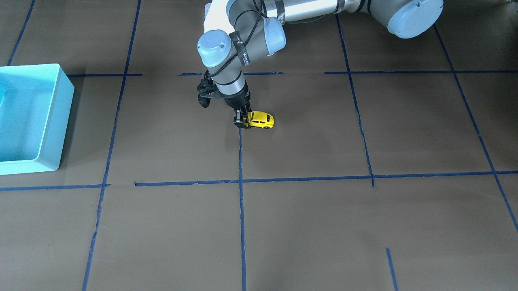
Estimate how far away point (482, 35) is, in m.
1.130
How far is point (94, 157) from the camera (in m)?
0.846
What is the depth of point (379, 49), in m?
1.067
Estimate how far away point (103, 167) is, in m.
0.836
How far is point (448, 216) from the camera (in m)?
0.814
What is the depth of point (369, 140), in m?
0.913
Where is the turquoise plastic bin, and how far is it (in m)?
(36, 100), 0.910 m
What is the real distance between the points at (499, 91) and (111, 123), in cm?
135.8
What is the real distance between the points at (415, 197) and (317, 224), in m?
0.317
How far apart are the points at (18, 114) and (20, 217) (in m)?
0.334
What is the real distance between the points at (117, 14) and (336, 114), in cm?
91.5
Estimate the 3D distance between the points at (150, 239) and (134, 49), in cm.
67.8
